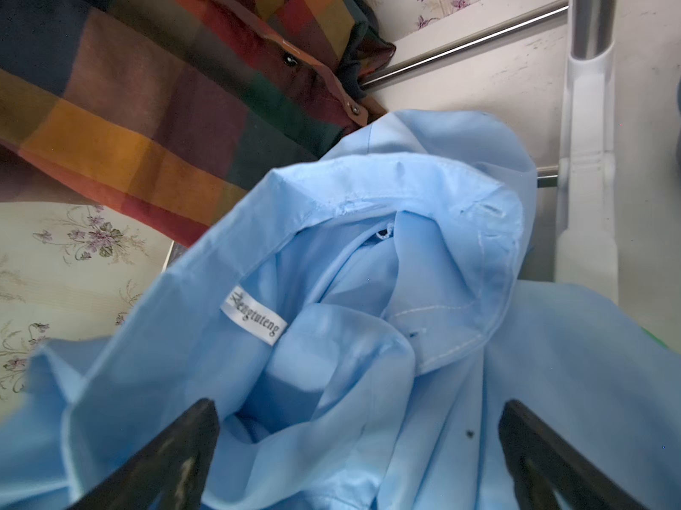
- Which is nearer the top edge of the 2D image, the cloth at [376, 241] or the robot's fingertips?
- the cloth at [376, 241]
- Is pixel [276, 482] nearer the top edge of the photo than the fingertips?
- nope
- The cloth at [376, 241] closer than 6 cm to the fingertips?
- nope
